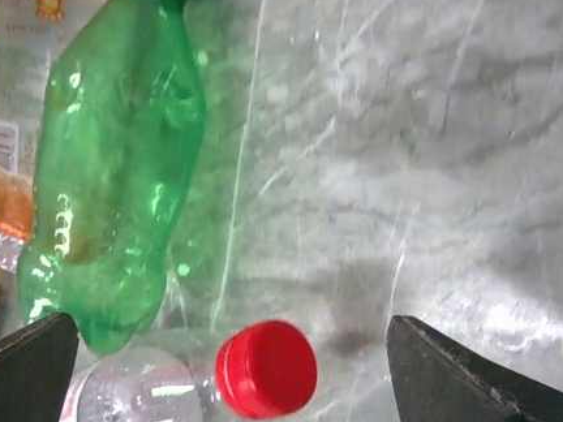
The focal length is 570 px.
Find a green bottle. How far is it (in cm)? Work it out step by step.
Position in the image: (123, 126)
Endpoints: (41, 131), (197, 157)
Apparent size = sqrt((197 - 41)^2 + (157 - 131)^2) = 158 px
Actual size: about 5.8 cm
Distance = focal length * actual size / apparent size = 570 * 5.8 / 158 = 20.9 cm
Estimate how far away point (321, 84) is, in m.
0.190
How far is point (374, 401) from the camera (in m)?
0.207
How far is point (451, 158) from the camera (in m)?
0.166
